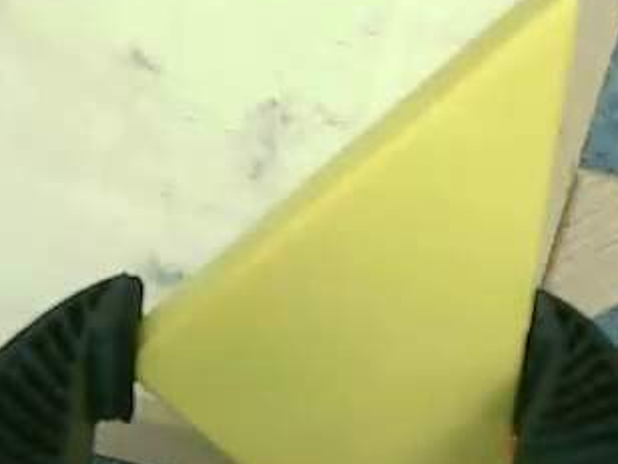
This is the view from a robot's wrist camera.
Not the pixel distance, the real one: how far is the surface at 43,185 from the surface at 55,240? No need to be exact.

around 1 centimetre

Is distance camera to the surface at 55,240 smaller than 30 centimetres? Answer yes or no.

yes

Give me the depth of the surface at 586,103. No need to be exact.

around 15 centimetres

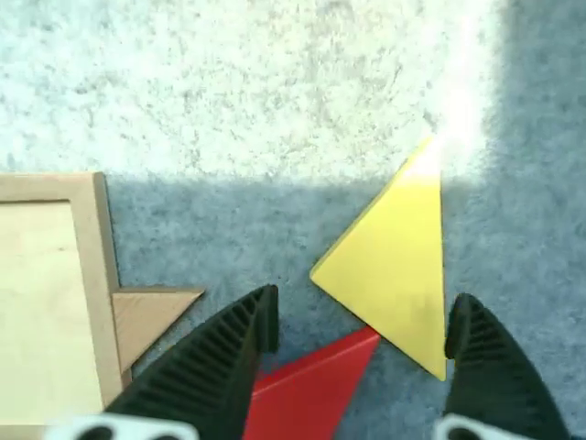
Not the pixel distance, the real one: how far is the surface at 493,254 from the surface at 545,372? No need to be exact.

around 5 centimetres

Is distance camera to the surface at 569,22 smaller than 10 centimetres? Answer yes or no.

no

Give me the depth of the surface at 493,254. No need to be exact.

around 16 centimetres

